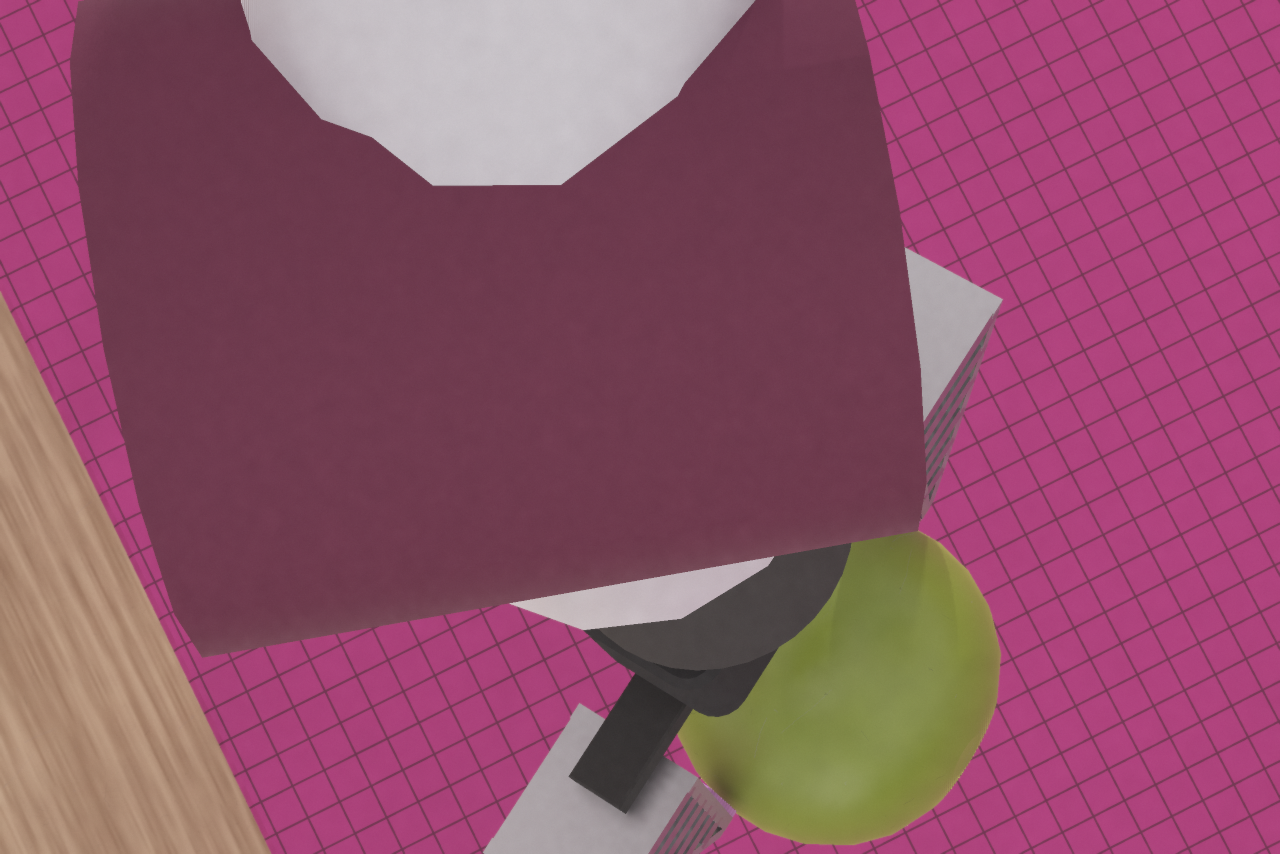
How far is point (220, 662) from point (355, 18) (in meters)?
0.552

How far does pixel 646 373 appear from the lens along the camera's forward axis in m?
0.380

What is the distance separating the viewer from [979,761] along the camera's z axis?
0.897m

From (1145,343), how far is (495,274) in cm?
56.7

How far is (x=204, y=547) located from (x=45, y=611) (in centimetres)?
148.8

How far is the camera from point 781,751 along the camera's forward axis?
62.2 centimetres

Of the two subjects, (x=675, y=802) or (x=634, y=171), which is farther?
(x=675, y=802)

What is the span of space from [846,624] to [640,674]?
0.068m

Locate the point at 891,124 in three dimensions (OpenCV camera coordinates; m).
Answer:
(0.080, -0.096, 0.922)

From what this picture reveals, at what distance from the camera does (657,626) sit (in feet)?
1.671

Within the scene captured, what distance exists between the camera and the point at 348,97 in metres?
0.376

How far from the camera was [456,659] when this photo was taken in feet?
2.954

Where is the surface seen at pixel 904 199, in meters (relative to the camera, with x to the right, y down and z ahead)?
(0.084, -0.072, 0.919)

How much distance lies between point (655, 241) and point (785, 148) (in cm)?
2.1

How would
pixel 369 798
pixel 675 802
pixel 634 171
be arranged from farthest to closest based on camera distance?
pixel 369 798
pixel 675 802
pixel 634 171

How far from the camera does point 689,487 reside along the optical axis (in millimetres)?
392

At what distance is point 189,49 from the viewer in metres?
0.388

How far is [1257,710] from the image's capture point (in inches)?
35.43

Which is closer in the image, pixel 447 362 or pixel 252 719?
pixel 447 362

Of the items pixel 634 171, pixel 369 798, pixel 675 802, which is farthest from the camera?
pixel 369 798

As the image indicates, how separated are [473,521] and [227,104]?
64 mm

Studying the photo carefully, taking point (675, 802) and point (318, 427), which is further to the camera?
point (675, 802)

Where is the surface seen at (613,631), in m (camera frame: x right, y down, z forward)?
(-0.005, 0.037, 0.525)
